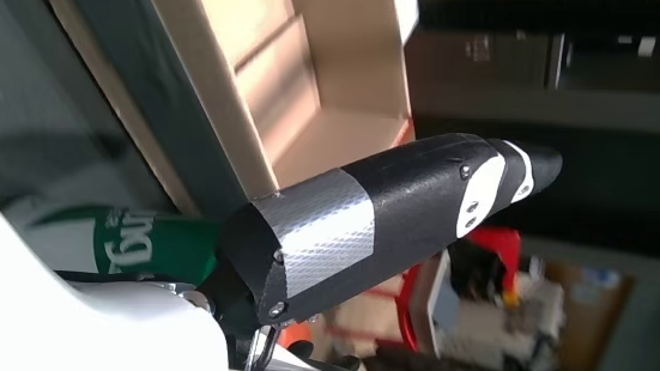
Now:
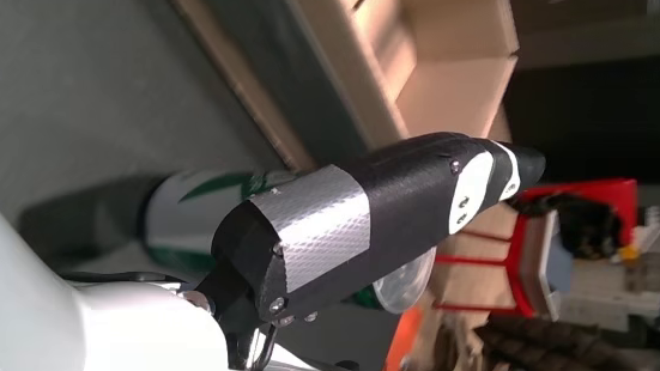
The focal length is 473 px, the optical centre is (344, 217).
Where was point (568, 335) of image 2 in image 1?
[446, 369]
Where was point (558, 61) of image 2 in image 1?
[471, 114]
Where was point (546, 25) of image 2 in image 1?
[464, 80]
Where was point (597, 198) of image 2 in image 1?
[485, 245]
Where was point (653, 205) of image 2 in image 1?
[534, 256]
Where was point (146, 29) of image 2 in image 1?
[16, 39]
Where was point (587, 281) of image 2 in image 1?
[472, 320]
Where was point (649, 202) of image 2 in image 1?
[531, 253]
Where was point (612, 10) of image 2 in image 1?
[521, 78]
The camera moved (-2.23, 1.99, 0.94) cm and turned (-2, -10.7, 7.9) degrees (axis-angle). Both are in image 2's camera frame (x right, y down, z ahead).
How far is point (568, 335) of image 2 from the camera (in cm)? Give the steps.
In image 1: (446, 369)
Lens distortion: small
Without the rotation = (446, 369) rotated by (2, 10.7, -7.9) degrees = (562, 338)
Parallax in x = 562 − 568 = -6 px, too small to triangulate
Depth by eye ≈ 207.0 cm
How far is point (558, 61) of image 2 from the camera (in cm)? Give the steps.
In image 1: (471, 114)
Lens distortion: small
Without the rotation = (471, 114) rotated by (2, 10.7, -7.9) degrees = (555, 65)
Parallax in y = 65 − 61 = 4 px, too small to triangulate
Depth by eye ≈ 245.5 cm
